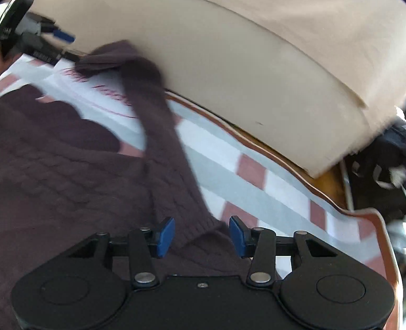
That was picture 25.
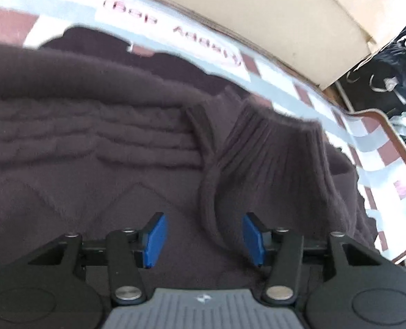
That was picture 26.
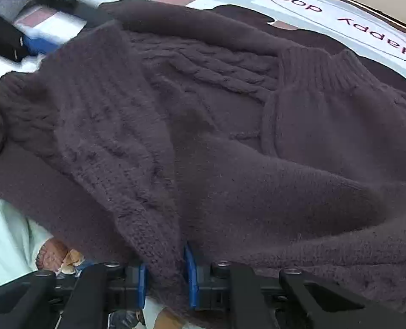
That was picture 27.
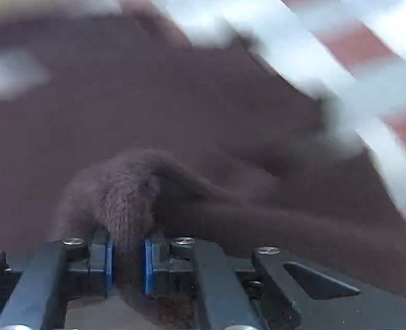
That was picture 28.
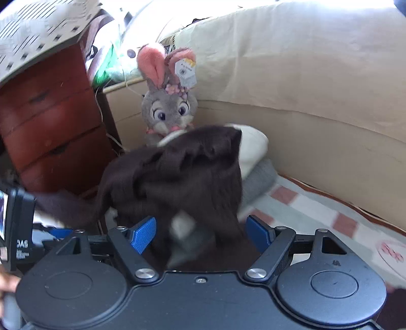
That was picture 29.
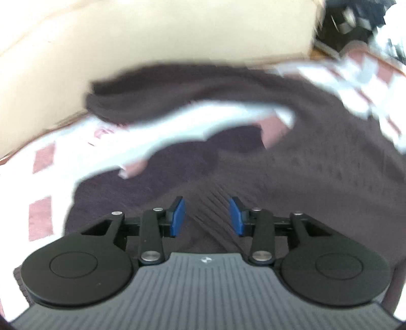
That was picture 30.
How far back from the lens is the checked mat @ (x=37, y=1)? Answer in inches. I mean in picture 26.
Around 9.2 inches

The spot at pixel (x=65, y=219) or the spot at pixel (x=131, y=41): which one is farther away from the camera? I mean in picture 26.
The spot at pixel (x=131, y=41)

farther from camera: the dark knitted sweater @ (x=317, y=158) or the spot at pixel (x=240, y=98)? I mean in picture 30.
The spot at pixel (x=240, y=98)

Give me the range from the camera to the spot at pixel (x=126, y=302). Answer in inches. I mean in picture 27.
Around 3.5 inches

